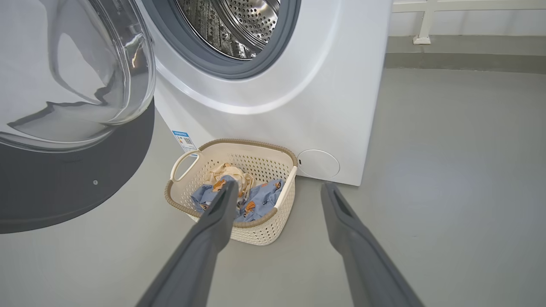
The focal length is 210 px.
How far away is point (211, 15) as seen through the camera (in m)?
0.504

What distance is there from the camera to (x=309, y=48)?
0.346m

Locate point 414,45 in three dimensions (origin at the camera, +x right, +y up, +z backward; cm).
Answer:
(61.9, 47.6, -91.9)

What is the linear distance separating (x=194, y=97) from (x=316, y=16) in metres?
0.336

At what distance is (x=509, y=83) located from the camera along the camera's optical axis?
2.427 ft

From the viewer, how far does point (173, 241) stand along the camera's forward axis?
52.1 centimetres

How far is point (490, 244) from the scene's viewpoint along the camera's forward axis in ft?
1.294

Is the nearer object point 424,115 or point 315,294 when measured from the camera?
point 315,294

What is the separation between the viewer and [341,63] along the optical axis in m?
0.329

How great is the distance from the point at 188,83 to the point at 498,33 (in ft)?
4.298

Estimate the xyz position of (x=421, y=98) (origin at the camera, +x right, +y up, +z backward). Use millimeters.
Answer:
(533, 197, -761)

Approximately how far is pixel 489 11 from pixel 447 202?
0.964 m

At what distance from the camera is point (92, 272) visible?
0.496 metres

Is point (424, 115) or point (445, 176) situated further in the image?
point (424, 115)

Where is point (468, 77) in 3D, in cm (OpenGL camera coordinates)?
(76.8, 30.0, -81.2)

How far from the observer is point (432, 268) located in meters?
0.387

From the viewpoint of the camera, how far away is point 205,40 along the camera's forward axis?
1.627 ft

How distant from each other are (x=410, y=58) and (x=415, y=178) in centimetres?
63.6

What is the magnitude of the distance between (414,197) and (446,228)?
85 mm

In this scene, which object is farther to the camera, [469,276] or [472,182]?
[472,182]

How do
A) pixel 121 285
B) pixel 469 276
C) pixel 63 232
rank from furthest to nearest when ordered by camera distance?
pixel 63 232 > pixel 121 285 > pixel 469 276

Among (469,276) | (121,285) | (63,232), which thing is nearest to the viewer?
(469,276)

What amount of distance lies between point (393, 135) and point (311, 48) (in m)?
0.450
